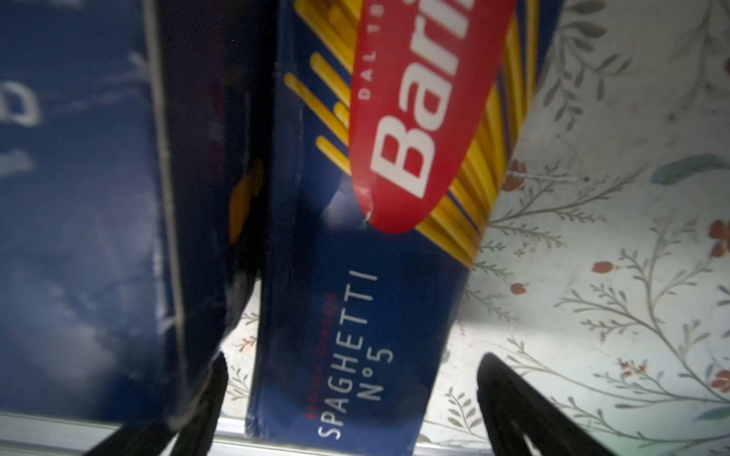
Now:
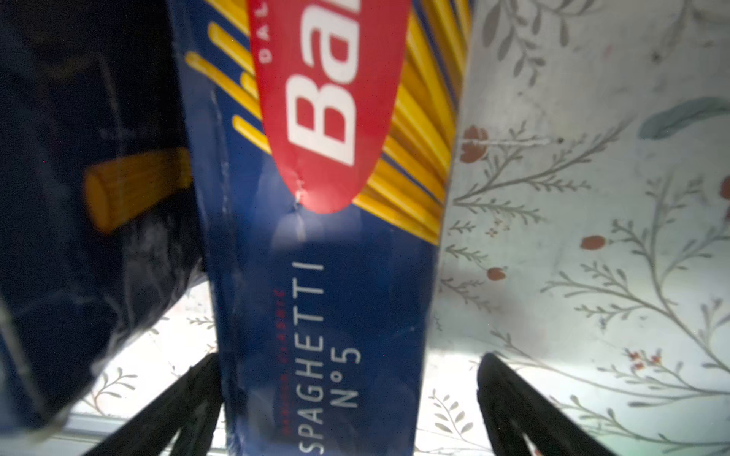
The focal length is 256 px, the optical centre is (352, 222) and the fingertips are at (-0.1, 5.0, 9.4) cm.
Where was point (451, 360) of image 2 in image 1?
[469, 362]
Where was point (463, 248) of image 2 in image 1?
[492, 265]
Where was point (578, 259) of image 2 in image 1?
[589, 280]
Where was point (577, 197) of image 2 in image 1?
[594, 228]
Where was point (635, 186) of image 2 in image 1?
[642, 222]
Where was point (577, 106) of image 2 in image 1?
[604, 151]
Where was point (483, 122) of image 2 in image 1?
[524, 157]
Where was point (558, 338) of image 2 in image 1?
[563, 347]
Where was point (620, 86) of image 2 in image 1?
[640, 138]
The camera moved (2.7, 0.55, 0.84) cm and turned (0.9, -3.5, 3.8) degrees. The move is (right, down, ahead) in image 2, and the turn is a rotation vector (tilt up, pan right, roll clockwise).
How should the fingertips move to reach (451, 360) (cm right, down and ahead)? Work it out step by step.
Match in image 1: (469, 362)
Lens distortion: small
Corrected for the turn = (469, 362) rotated by (-0.9, 3.5, -3.8) degrees = (499, 363)
Disparity in x = 499 - 451 = 48 px
Pixels from centre = 499 - 352 = 147 px
Depth = (focal length * move right - pixels from centre * move ahead) / disparity = (256 * 2.7 - 147 * 0.84) / 48 = (691.2 - 123.48) / 48 = 567.72 / 48 = 11.8 cm
Right of the camera ~ 4.6 cm
Down from the camera ~ 6.0 cm
Offset = (right, down, depth) - fingertips = (4.6, 6.0, 11.8) - (-0.1, 5.0, 9.4) = (4.7, 1.0, 2.4) cm
Between the fingers? no
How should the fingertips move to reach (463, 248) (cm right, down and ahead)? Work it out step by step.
Match in image 1: (492, 265)
Lens distortion: small
Corrected for the turn = (492, 265) rotated by (-0.9, 3.5, -3.8) degrees = (516, 261)
Disparity in x = 516 - 463 = 53 px
Pixels from centre = 516 - 352 = 164 px
Depth = (focal length * move right - pixels from centre * move ahead) / disparity = (256 * 2.7 - 164 * 0.84) / 53 = (691.2 - 137.76) / 53 = 553.44 / 53 = 10.4 cm
Right of the camera = (x - centre x) * depth / focal length = (463 - 352) * 10.4 / 256 = 4.5 cm
Down from the camera = (y - centre y) * depth / focal length = (248 - 222) * 10.4 / 256 = 1.1 cm
Offset = (right, down, depth) - fingertips = (4.5, 1.1, 10.4) - (-0.1, 5.0, 9.4) = (4.6, -3.9, 1.0) cm
Between the fingers? no
